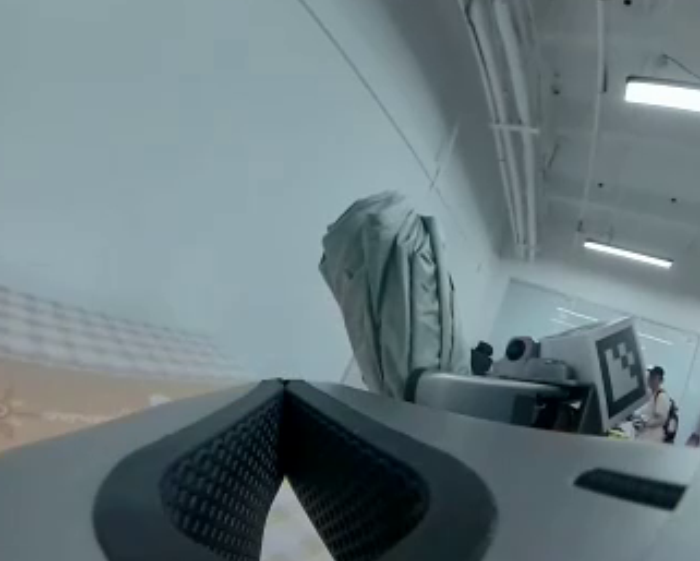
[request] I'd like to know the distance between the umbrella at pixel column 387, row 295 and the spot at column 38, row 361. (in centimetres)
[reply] Around 64.1cm.
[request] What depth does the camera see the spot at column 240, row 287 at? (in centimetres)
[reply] Around 124.8cm.
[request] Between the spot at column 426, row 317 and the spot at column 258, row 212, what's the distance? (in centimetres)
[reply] Around 110.7cm.
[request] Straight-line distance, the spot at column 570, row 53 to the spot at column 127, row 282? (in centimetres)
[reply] Around 342.0cm.
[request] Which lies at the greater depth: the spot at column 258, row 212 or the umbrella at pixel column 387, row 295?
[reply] The spot at column 258, row 212.
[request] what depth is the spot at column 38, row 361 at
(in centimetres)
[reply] Around 44.0cm.
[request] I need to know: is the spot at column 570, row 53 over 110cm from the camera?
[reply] Yes.
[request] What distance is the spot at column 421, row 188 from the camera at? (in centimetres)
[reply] Around 223.6cm.
